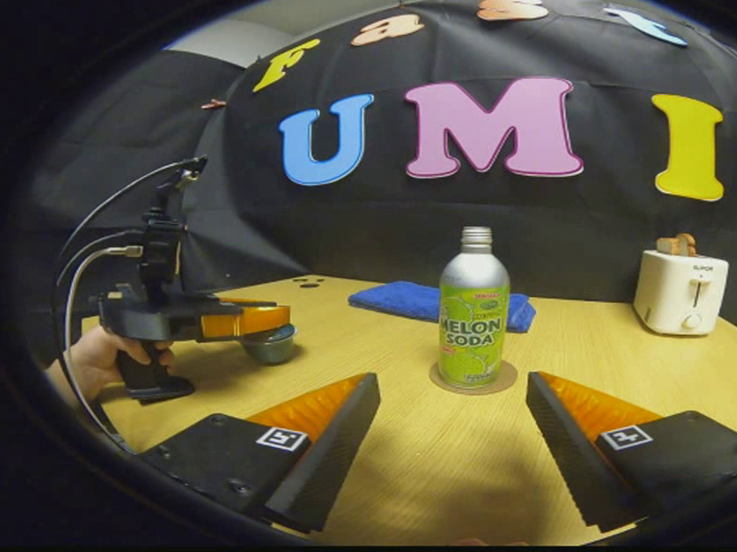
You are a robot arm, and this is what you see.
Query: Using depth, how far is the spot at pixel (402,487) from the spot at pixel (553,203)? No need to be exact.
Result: A straight line from the spot at pixel (402,487) to the spot at pixel (553,203) would be 600 mm long.
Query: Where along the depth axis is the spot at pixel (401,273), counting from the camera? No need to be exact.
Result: The distance between the lens and the spot at pixel (401,273) is 751 mm.
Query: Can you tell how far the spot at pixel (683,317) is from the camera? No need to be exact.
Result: The spot at pixel (683,317) has a depth from the camera of 242 mm.
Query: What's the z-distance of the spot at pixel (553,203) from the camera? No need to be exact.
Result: The z-distance from the camera to the spot at pixel (553,203) is 487 mm.
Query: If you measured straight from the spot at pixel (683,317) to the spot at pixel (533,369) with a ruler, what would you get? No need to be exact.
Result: The 3D distance between the spot at pixel (683,317) and the spot at pixel (533,369) comes to 287 mm.
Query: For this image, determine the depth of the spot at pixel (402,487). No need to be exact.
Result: The camera is separated from the spot at pixel (402,487) by 160 mm.
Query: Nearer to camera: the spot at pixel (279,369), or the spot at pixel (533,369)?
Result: Comparing the spot at pixel (279,369) with the spot at pixel (533,369), the nearer to the camera is the spot at pixel (533,369).
